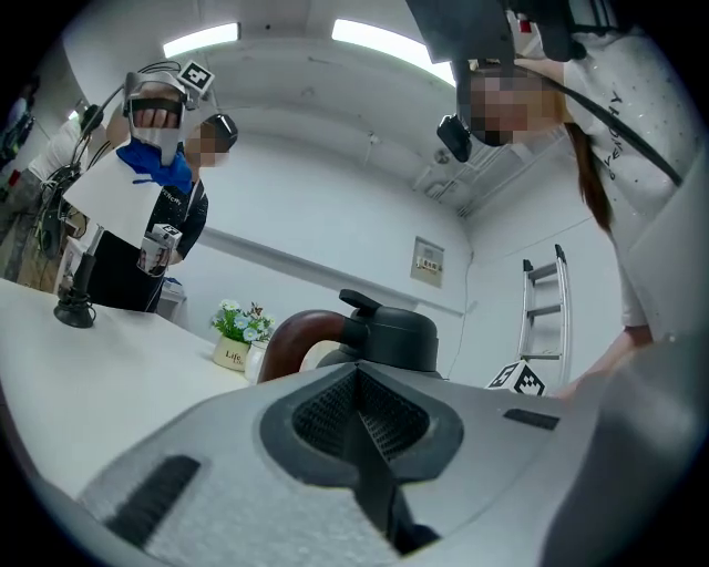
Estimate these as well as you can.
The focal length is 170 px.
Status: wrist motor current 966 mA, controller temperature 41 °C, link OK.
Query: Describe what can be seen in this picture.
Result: A fisheye view over a gripper shows a dark kettle and a potted plant on a white table, with people wearing head-mounted gear on both sides of a white room and a ladder by the wall.
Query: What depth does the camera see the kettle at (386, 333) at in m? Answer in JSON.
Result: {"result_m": 0.13}
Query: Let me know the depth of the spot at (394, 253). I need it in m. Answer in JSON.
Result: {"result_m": 1.89}
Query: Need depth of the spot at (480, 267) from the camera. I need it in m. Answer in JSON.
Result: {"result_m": 1.93}
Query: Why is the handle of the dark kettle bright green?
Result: It isn't green; it's brown.
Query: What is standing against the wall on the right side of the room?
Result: A metal ladder
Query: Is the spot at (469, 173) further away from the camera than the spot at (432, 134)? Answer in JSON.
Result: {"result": true}
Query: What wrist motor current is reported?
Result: 966 mA
